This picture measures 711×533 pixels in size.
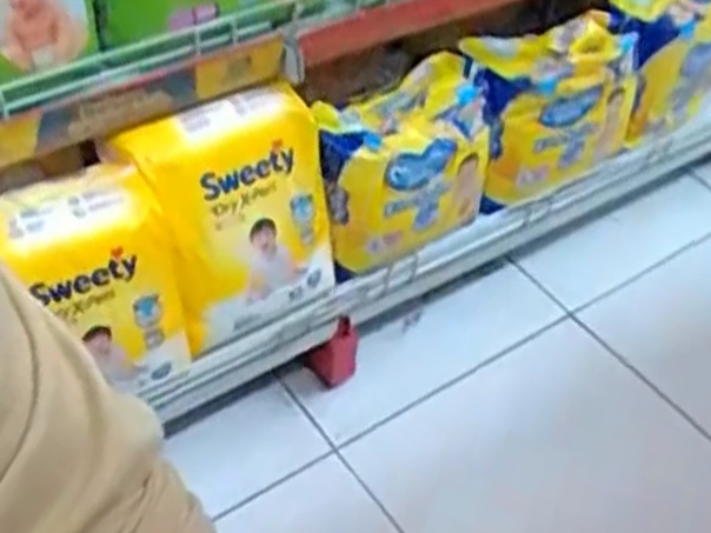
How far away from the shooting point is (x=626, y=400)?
4.185 feet

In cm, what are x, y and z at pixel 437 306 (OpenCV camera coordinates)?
(11.8, 5.8, 132.1)

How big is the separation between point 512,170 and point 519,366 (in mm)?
335

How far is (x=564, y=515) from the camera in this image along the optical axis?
1.36m

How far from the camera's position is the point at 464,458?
1400 millimetres

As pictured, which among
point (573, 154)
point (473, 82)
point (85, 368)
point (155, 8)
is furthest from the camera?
point (573, 154)

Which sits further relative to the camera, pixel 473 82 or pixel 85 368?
pixel 473 82

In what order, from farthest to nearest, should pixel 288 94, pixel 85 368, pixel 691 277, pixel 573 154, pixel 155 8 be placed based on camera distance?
pixel 691 277, pixel 573 154, pixel 288 94, pixel 155 8, pixel 85 368

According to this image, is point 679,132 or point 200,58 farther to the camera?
point 679,132

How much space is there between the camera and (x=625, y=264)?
1.38 metres

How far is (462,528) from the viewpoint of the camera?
1415 mm

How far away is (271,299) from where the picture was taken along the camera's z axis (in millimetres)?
966

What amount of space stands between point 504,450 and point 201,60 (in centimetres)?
80.5

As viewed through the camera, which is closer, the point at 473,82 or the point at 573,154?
the point at 473,82

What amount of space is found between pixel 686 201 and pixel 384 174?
67.3 centimetres

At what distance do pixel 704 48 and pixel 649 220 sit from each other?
0.979 ft

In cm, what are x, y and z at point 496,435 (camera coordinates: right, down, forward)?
(21.3, 25.7, 138.1)

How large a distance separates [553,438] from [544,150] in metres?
0.46

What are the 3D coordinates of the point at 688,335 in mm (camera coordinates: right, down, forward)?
(507, 106, 1382)

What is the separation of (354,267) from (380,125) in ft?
0.54

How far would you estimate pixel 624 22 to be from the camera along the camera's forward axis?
1158mm

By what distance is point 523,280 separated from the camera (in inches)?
51.38

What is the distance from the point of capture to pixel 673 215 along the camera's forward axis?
1.44 m
